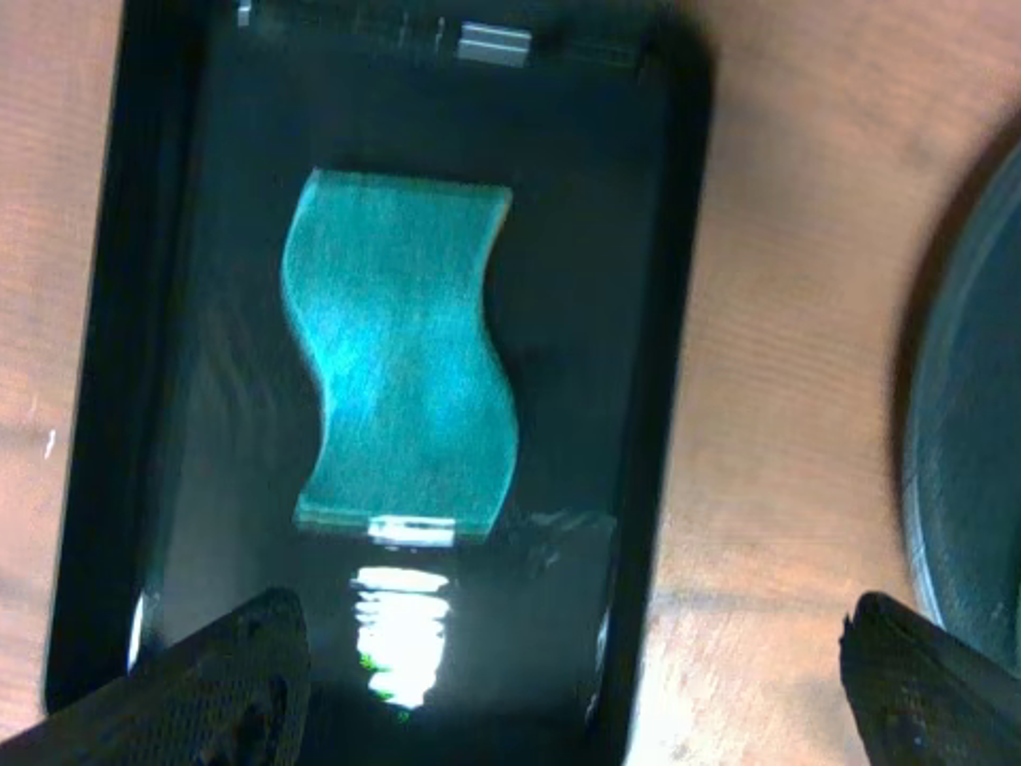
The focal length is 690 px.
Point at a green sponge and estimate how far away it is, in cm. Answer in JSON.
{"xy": [390, 235], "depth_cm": 23.0}
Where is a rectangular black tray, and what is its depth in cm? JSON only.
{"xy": [286, 88], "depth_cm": 25.0}
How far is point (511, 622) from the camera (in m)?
0.260
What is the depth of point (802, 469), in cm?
27.2
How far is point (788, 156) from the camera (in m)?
0.269
